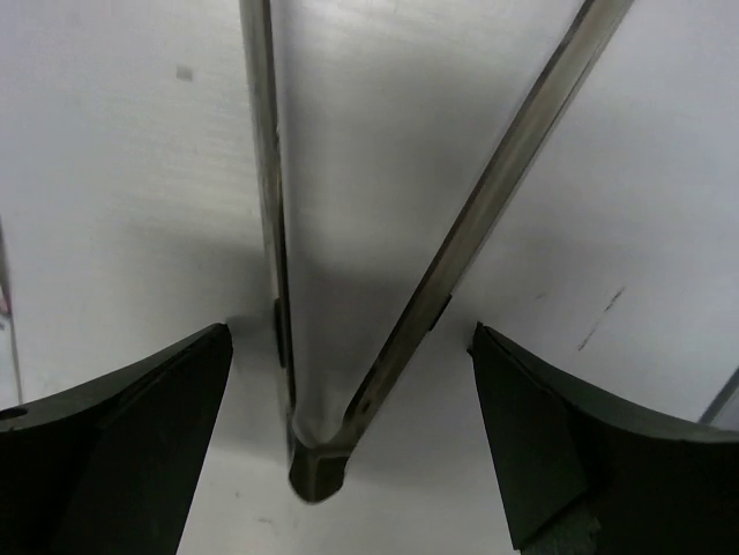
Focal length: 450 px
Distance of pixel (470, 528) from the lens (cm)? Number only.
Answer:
19.8
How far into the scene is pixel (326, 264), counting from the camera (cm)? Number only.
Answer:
13.9
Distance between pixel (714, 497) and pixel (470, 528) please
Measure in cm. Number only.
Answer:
17.0
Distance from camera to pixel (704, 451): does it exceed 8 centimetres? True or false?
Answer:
False.
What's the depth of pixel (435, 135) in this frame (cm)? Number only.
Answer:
12.2
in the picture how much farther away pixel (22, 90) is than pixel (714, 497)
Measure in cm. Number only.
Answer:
6.7
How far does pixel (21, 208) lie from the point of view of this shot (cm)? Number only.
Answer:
13.3
